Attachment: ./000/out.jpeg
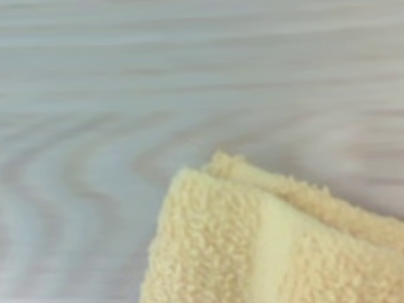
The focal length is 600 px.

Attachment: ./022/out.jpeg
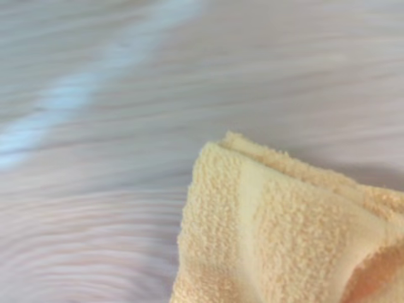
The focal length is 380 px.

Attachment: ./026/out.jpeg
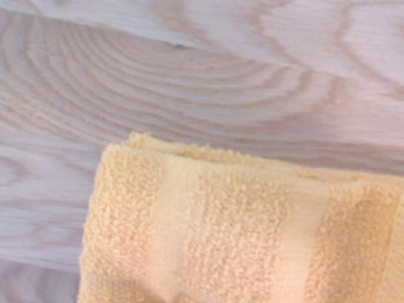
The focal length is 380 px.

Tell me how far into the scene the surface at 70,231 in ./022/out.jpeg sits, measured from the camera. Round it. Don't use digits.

seven inches

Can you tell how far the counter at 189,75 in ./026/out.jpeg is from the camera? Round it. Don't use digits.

seven inches

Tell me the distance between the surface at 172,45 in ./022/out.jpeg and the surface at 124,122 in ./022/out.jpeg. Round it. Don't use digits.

two inches

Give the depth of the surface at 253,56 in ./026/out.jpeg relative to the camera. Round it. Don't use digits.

seven inches

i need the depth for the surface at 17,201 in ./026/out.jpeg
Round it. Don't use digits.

six inches

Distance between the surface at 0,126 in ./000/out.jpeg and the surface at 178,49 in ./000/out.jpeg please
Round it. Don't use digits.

two inches

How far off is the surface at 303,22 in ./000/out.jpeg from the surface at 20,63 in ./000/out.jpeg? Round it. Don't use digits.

three inches

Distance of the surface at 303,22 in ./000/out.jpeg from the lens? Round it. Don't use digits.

seven inches

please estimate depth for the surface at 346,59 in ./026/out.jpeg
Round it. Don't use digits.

seven inches

